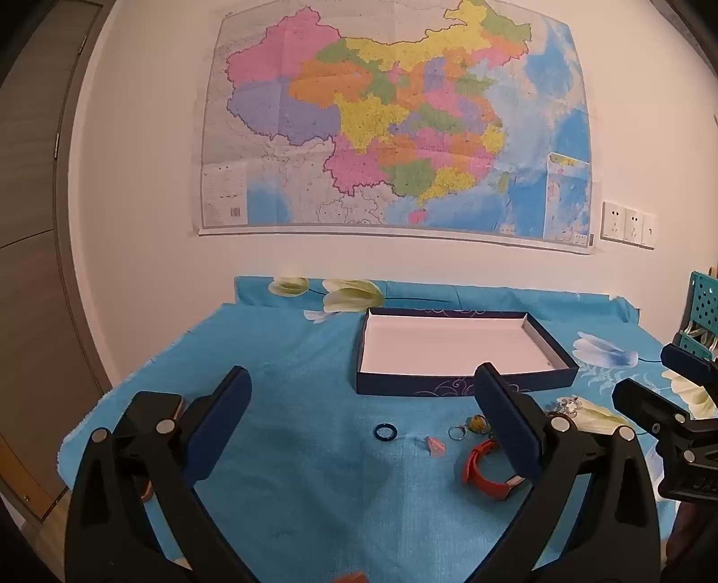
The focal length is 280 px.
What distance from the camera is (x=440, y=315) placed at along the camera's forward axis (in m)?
0.458

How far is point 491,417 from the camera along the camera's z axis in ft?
0.286

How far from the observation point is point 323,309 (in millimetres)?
560

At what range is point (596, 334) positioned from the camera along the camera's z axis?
1.308ft

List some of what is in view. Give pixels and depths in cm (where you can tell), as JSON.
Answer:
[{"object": "large map", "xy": [394, 117], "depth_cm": 45.1}, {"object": "teal perforated rack", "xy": [703, 309]}, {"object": "orange watch", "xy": [486, 465], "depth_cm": 19.7}, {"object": "small ring", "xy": [457, 432]}, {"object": "shallow dark-blue box", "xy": [461, 387], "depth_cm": 28.9}, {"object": "dark blue ring", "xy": [385, 432]}]

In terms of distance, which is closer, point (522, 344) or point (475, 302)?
point (522, 344)

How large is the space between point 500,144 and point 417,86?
198mm

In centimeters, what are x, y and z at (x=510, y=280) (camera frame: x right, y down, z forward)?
(31.3, -1.7, 52.4)

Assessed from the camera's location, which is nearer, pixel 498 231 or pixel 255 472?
pixel 255 472

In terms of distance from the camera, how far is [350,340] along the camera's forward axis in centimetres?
41.8

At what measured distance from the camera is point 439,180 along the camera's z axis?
1.584 feet

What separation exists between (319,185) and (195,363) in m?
0.391

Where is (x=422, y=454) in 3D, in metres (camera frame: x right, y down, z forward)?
(0.056, 0.153, 0.218)

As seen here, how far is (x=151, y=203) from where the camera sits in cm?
57.5

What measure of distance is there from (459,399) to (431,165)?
0.407 m

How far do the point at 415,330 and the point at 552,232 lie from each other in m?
0.371

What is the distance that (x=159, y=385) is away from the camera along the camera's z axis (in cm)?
27.2

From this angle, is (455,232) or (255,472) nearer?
(255,472)
